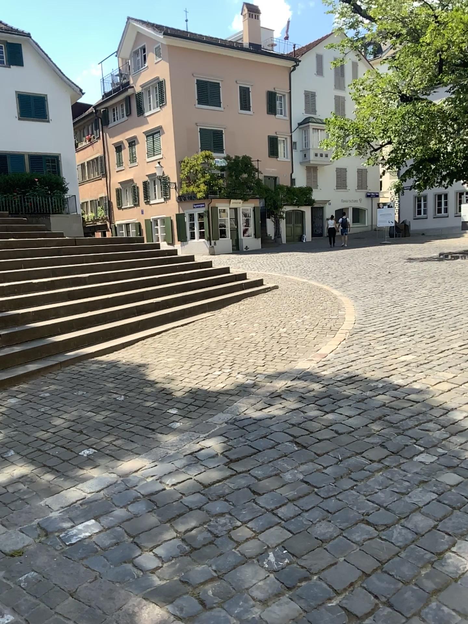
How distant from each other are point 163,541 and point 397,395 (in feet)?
8.29

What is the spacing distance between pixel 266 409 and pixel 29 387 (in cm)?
227

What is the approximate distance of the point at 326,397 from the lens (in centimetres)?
440

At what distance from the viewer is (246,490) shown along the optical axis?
9.61ft

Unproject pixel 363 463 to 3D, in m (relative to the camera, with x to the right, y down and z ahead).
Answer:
(0.78, 0.93, 3.18)

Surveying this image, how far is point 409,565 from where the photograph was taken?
2.25m

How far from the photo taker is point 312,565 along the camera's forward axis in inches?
89.6

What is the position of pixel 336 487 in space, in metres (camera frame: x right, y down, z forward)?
(0.57, 0.99, 2.91)

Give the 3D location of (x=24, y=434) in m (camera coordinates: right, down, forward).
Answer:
(-1.56, 0.92, 3.87)

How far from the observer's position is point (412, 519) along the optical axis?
2.57m

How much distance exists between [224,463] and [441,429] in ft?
5.04

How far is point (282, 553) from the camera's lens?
7.75 feet

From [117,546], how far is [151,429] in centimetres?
146

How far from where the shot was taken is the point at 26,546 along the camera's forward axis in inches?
98.6

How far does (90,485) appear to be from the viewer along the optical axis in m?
3.09

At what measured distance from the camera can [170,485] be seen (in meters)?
3.03
